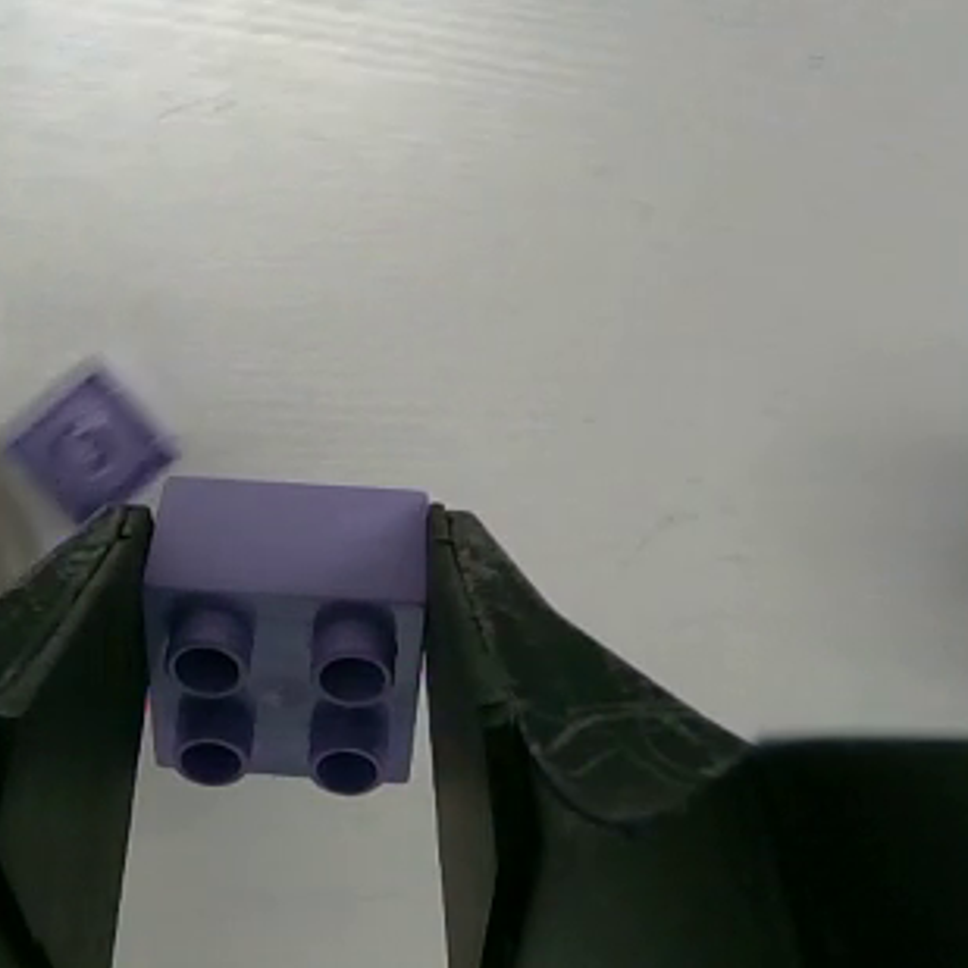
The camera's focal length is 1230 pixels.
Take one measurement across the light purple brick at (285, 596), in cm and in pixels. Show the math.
Physical size ≈ 3.7 cm
Edge pixels: (275, 774), (292, 484)
Size in pixels = √((292 − 275)² + (774 − 484)²) = 290 px
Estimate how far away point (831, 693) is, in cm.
37.5
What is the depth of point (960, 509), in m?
0.373
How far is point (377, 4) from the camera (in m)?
0.314
